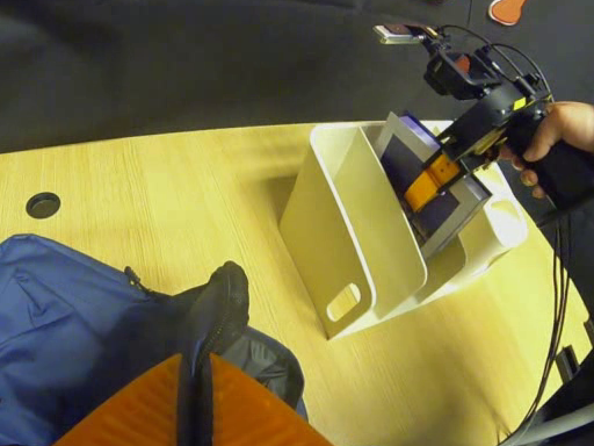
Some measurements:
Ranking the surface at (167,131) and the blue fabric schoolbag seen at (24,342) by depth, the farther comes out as the surface at (167,131).
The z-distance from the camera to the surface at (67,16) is 32 centimetres.
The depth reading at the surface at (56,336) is 29 centimetres.
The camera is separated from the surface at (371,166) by 51 centimetres.
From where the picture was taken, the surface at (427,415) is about 47 centimetres away.
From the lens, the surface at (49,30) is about 32 centimetres away.
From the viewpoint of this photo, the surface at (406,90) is 79 centimetres away.
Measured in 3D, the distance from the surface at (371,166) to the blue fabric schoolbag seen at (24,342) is 49 centimetres.
